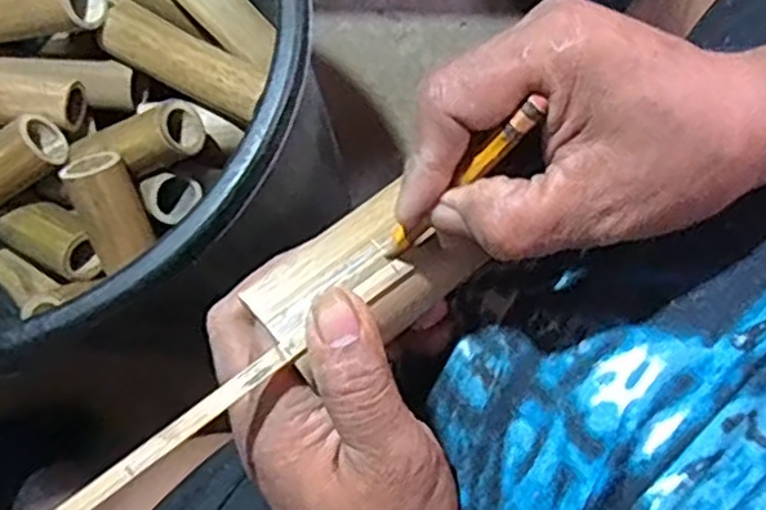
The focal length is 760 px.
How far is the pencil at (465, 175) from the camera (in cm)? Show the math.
Edge pixels: (390, 252), (545, 98)
True size parallel to the image plane ≈ 7.2 cm
Size in pixels = √((545 - 390)² + (252 - 98)²) = 218 px
Depth = focal length × true size / size in pixels = 760 × 7.2 / 218 = 25.1 cm
